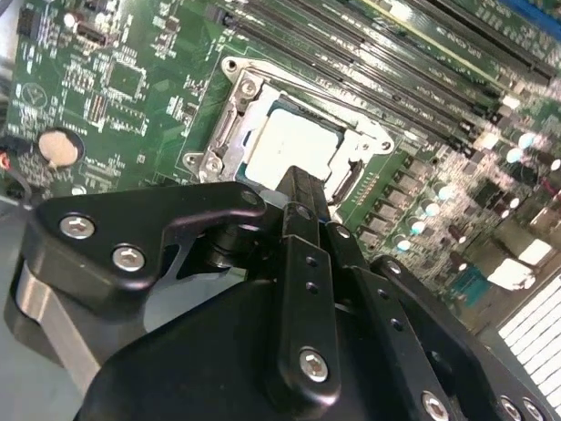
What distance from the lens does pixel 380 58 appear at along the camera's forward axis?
0.592ft

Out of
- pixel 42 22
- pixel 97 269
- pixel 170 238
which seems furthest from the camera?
pixel 42 22

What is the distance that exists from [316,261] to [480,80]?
15.7 cm

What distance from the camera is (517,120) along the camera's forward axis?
0.201 meters

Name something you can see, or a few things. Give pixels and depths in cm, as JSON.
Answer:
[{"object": "round coin battery", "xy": [59, 148], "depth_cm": 19.1}, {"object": "cpu", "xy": [286, 145], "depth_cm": 19.3}]

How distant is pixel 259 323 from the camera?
7.6 centimetres

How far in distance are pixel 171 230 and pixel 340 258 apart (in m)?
0.052

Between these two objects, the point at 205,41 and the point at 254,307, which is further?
the point at 205,41

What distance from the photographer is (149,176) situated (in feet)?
0.682

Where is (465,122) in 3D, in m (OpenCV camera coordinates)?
(0.100, -0.048, 0.195)

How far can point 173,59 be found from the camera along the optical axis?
0.178 m

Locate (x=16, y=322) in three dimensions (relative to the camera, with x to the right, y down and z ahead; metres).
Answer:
(-0.056, 0.024, 0.075)

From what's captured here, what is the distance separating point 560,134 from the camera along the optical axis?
20.7 cm

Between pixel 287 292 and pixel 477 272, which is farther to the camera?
pixel 477 272

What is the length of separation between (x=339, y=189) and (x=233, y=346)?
0.507ft

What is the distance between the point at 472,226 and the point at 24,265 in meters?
0.239

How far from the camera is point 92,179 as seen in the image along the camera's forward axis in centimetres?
20.7

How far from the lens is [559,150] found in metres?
0.211
